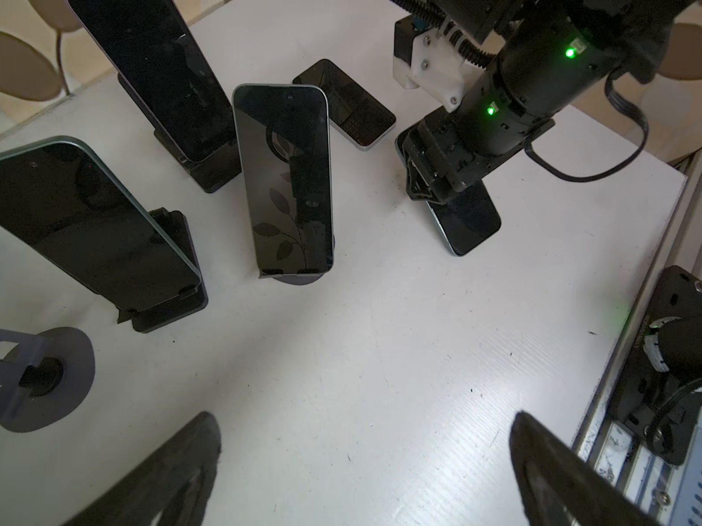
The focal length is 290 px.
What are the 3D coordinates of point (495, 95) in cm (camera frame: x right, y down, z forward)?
(9.9, -10.7, 19.5)

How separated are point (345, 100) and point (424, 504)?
0.443m

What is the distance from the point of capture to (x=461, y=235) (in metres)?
0.327

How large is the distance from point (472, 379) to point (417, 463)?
0.302 feet

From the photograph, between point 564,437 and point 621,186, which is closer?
point 564,437

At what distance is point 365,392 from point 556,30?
288 mm

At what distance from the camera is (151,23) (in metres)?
0.259

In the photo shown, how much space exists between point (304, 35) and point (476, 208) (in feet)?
1.221

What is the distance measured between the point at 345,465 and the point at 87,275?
0.262 m

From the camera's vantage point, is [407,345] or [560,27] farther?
[407,345]

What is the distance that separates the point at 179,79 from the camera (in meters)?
0.289

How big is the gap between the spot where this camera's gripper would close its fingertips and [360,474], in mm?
215

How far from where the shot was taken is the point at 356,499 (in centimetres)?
25.9

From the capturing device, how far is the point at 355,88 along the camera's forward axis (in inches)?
16.27

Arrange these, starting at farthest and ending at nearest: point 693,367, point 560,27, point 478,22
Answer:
point 693,367, point 478,22, point 560,27

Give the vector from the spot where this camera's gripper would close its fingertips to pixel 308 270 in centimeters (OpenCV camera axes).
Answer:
(-4.4, -4.4, 18.8)

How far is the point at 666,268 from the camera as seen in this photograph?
333mm

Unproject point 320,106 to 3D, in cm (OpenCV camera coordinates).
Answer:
(-2.3, -11.2, 22.6)

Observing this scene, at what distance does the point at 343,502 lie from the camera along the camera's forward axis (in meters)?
0.259

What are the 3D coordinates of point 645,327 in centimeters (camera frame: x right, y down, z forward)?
(32.4, 6.7, 30.5)

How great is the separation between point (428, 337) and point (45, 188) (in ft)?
1.041

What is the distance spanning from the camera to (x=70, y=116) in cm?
39.9

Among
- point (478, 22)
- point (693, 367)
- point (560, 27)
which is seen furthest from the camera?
point (693, 367)

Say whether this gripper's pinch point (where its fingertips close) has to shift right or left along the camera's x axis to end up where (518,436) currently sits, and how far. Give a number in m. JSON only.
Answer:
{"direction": "right", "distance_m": 0.047}

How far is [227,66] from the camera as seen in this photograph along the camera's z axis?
0.435 metres

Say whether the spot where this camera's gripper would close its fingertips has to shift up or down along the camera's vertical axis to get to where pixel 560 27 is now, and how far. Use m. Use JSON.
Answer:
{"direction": "up", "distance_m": 0.164}

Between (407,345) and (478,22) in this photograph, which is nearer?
(478,22)
